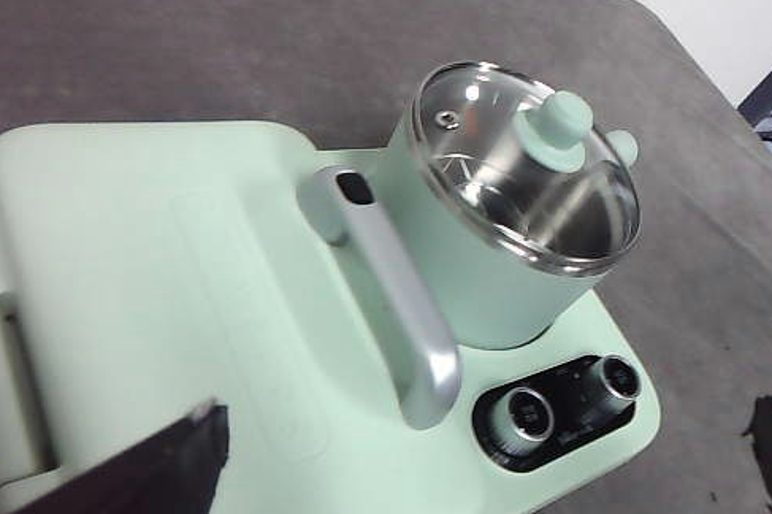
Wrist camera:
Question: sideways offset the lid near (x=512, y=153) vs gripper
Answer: 1.2 cm to the right, more or less.

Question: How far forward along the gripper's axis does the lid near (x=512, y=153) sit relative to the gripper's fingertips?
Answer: I'd say 31.1 cm.

